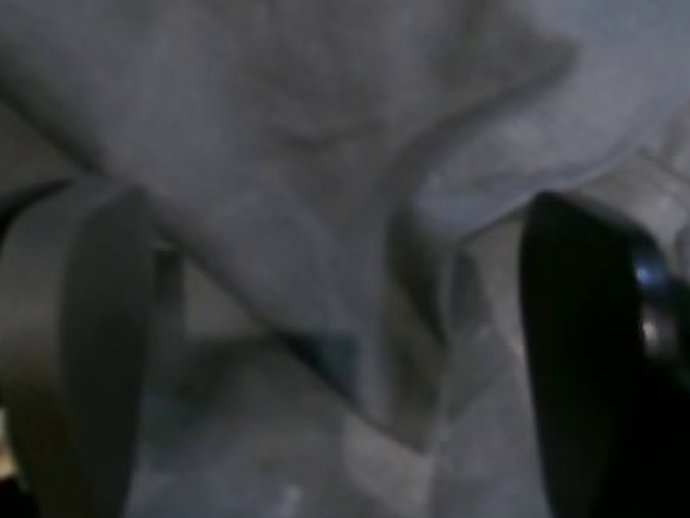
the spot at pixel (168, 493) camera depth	0.171 m
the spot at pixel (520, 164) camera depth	0.154 m
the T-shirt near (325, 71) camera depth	0.152 m
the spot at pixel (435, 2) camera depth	0.148 m
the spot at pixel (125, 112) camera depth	0.149 m
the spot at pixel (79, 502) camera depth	0.085 m
